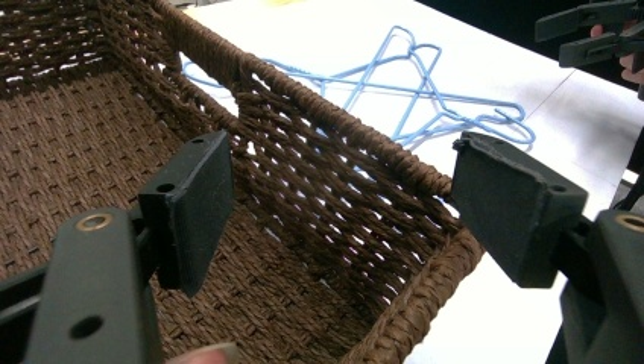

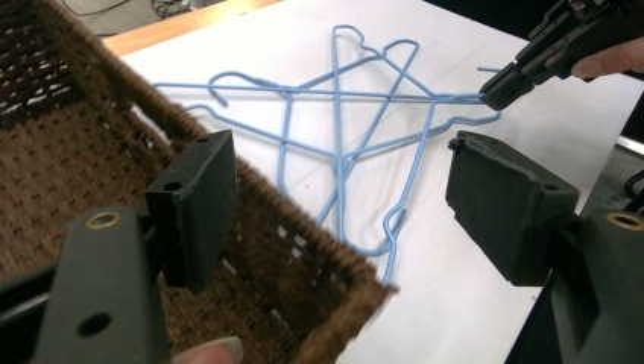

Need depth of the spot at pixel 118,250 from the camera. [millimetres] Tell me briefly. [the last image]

Somewhere near 63 mm.

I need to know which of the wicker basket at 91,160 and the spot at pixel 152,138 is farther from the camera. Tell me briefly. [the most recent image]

It's the wicker basket at 91,160.

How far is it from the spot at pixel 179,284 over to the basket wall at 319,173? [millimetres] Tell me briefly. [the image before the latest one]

Roughly 100 mm in a straight line.

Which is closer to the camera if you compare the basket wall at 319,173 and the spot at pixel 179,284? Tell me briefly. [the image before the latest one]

The spot at pixel 179,284.

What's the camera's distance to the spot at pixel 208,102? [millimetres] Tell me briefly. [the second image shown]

About 359 mm from the camera.

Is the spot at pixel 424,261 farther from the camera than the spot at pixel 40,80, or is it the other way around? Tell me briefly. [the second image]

The spot at pixel 40,80 lies farther out.

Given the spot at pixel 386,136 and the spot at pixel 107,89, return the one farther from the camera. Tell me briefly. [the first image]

The spot at pixel 107,89 is more distant.

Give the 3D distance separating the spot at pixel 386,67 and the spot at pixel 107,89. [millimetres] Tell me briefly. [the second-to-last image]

That's roughly 318 mm.

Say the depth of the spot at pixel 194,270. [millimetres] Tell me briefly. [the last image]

It's 82 mm away.

